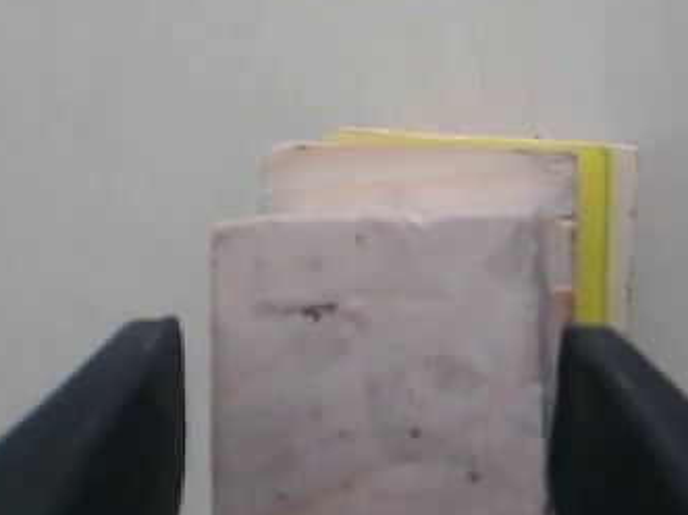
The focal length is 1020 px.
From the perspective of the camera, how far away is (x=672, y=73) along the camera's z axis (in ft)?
1.077

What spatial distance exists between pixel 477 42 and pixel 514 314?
24.1cm

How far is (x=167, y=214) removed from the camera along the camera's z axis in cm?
36.7

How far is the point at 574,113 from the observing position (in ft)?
1.100

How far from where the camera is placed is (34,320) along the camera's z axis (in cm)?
37.9

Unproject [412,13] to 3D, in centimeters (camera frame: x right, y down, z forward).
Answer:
(2.4, -8.4, 34.5)

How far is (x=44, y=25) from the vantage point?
14.68 inches

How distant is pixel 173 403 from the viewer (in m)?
0.118

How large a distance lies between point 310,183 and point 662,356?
0.207m

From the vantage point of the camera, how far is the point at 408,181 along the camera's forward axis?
15.8cm

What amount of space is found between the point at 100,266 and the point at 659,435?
0.994 feet

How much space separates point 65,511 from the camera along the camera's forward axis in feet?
0.271

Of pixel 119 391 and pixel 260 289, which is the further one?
pixel 260 289

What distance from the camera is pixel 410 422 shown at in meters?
0.118

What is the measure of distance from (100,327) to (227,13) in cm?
12.1

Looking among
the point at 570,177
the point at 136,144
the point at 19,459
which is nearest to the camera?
the point at 19,459

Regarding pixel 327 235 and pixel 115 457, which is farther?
pixel 327 235

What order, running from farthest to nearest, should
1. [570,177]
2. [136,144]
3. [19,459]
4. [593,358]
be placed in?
[136,144]
[570,177]
[593,358]
[19,459]

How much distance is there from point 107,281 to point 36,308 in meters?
0.029

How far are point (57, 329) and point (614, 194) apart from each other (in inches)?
8.51

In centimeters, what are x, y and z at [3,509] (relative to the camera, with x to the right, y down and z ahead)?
(-2.5, 1.8, 8.0)

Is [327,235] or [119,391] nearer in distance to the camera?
[119,391]

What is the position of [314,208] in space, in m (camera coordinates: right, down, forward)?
(-0.005, -0.008, 0.161)
